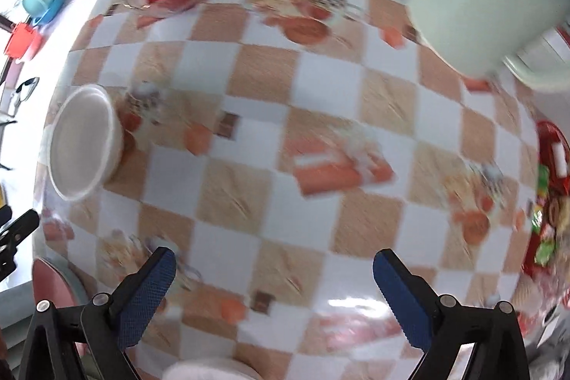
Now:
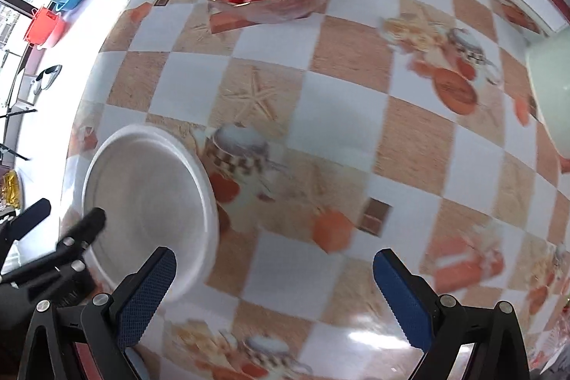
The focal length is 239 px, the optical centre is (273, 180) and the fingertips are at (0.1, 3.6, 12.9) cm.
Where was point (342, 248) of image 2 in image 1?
[205, 151]
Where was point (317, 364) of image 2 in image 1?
[205, 268]
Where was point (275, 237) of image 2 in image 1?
[162, 150]
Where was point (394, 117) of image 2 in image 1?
[243, 56]
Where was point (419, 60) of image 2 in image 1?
[273, 16]
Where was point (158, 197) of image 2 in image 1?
[92, 132]
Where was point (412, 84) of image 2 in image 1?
[263, 33]
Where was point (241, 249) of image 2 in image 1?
[142, 162]
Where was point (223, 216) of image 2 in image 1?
[131, 139]
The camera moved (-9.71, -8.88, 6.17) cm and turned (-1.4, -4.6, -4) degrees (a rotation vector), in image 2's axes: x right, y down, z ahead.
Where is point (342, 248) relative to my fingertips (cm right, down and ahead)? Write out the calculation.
Match in image 1: (205, 151)
Lens distortion: small
Corrected for the turn = (205, 151) rotated by (1.4, 4.6, 4) degrees = (227, 142)
Parallax in x = 227 − 342 = -115 px
Pixels from centre = 227 − 273 = -46 px
Depth = (focal length × move right − pixels from centre × move ahead) / parallax = (239 × (-9.71) − (-46) × 6.17) / (-115) = (-2320.69 − (-283.82)) / (-115) = -2036.87 / (-115) = 17.7 cm
Right of the camera ≈ 5.4 cm
Down from the camera ≈ 5.3 cm
Offset = (right, down, depth) − fingertips = (5.4, 5.3, 17.7) − (0.1, 3.6, 12.9) = (5.3, 1.7, 4.8) cm
Between the fingers? no
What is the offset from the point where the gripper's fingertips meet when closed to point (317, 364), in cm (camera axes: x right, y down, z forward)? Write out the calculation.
Match in image 1: (205, 268)
Lens distortion: too large to triangulate
Depth by eye ≈ 16.8 cm
Right of the camera ≈ 4.1 cm
Down from the camera ≈ 16.8 cm
Offset = (right, down, depth) − fingertips = (4.1, 16.8, 16.8) − (0.1, 3.6, 12.9) = (4.0, 13.2, 3.9) cm
Between the fingers? no
